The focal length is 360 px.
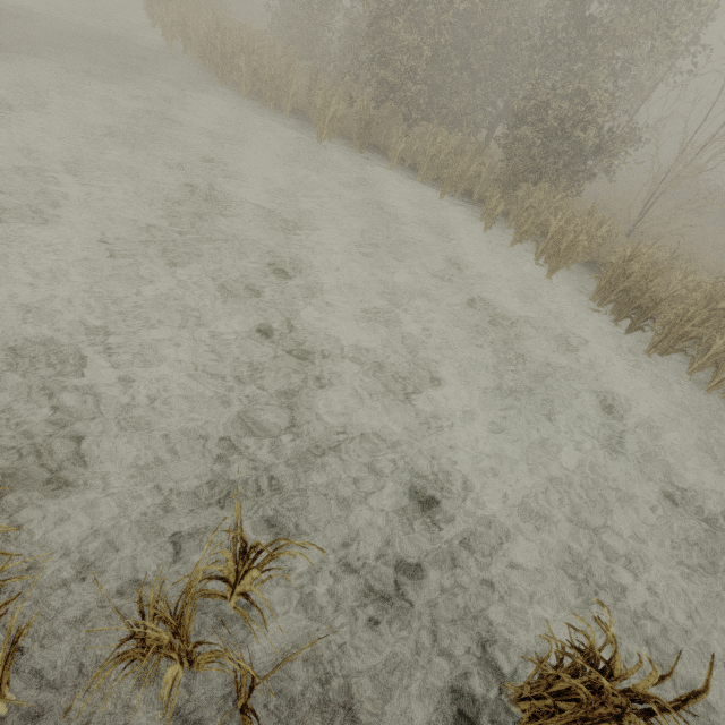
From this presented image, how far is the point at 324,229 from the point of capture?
926 centimetres

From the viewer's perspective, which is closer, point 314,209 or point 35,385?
point 35,385

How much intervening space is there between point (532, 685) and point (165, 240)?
326 inches

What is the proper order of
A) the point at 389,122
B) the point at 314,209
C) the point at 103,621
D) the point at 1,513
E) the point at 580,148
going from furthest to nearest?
1. the point at 389,122
2. the point at 580,148
3. the point at 314,209
4. the point at 1,513
5. the point at 103,621

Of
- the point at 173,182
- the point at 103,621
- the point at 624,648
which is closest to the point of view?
the point at 103,621

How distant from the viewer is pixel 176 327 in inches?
215

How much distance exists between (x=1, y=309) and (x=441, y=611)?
655 cm

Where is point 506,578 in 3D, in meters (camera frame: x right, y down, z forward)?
(1.70, 2.53, 4.26)

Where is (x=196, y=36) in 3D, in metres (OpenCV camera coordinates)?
(-7.63, -14.98, 16.67)

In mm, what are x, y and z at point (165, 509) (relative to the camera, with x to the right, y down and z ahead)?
(-2008, 1499, 3703)

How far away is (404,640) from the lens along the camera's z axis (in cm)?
352

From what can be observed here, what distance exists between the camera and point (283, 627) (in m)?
3.31

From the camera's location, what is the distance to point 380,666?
3316 mm

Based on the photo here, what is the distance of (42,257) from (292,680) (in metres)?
6.69

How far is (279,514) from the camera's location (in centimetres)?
400

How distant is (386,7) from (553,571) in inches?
718

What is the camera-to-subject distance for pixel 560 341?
8.73 meters

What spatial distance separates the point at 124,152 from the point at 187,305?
5980 millimetres

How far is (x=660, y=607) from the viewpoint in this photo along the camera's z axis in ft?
15.0

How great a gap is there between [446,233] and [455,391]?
6.98 metres

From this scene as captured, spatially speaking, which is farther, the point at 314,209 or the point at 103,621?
the point at 314,209

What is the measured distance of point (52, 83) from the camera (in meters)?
10.4
